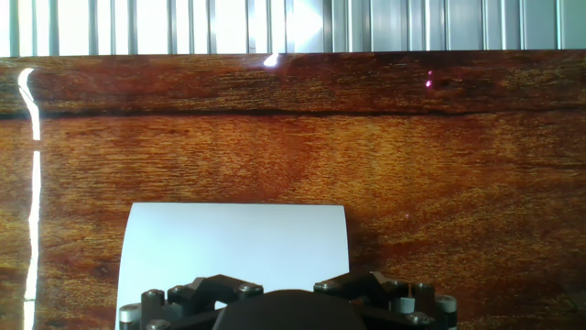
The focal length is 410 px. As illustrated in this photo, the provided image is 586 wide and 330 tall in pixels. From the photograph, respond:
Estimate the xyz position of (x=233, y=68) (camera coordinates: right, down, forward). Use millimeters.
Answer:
(-63, -94, 419)

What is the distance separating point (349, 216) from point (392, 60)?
0.164 m

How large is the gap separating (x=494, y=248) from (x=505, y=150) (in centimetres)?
10.0

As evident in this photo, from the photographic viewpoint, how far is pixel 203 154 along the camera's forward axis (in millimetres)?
418

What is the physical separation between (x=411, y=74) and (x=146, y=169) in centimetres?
28.5

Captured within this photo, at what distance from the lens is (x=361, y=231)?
420mm

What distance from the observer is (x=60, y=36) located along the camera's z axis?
1.369ft

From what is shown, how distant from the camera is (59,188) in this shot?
0.416 meters

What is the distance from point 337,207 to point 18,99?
337mm

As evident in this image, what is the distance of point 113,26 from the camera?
41.8cm

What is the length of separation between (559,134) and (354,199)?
0.220 meters

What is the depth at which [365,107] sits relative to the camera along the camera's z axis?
0.421m

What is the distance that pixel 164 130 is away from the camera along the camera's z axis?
1.371ft

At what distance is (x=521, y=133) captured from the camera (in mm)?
424

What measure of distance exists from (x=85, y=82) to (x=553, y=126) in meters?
0.476

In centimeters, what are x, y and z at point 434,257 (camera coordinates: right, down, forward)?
(14.1, 9.7, 42.1)

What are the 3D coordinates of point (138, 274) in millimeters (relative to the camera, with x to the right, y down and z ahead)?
(-143, 103, 379)

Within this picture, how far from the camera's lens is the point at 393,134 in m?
0.421
